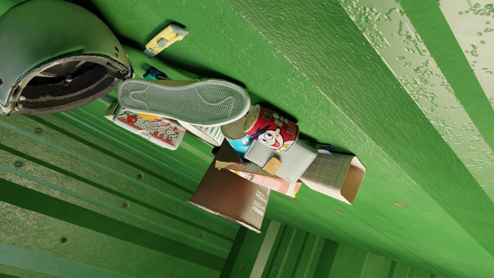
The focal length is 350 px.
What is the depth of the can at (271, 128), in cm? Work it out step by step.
Endpoints: (246, 115), (295, 141)
Real span ≈ 10.8 cm
Span in the image = √((295 - 246)² + (141 - 115)²) = 55 px
Depth = focal length · real span / span in the image = 350 · 10.8 / 55 = 68.7 cm
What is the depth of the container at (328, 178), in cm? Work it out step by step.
Endpoints: (305, 170), (358, 191)
Real span ≈ 12.8 cm
Span in the image = √((358 - 305)² + (191 - 170)²) = 57 px
Depth = focal length · real span / span in the image = 350 · 12.8 / 57 = 78.6 cm
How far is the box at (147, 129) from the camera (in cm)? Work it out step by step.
Endpoints: (108, 108), (183, 137)
Real span ≈ 23.6 cm
Span in the image = √((183 - 108)² + (137 - 108)²) = 80 px
Depth = focal length · real span / span in the image = 350 · 23.6 / 80 = 103.2 cm
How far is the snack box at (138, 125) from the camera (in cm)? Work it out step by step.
Endpoints: (110, 105), (182, 140)
Real span ≈ 27.6 cm
Span in the image = √((182 - 110)² + (140 - 105)²) = 80 px
Depth = focal length · real span / span in the image = 350 · 27.6 / 80 = 120.8 cm
